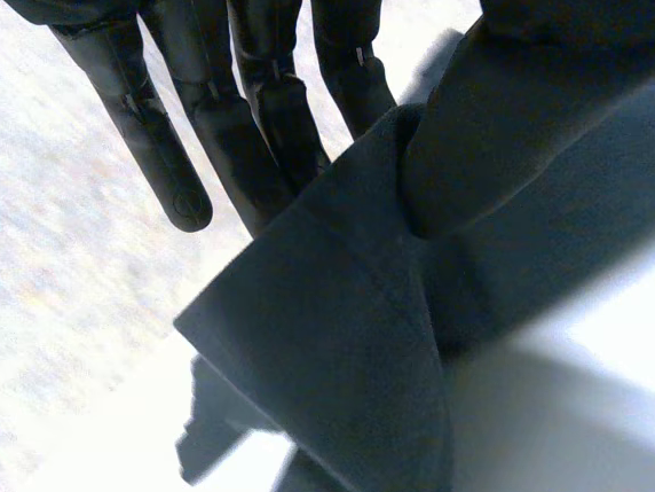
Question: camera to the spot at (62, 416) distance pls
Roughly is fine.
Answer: 56 cm.

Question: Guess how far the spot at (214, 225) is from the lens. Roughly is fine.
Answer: 62 cm.

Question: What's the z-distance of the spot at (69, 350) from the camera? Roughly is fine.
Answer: 56 cm.

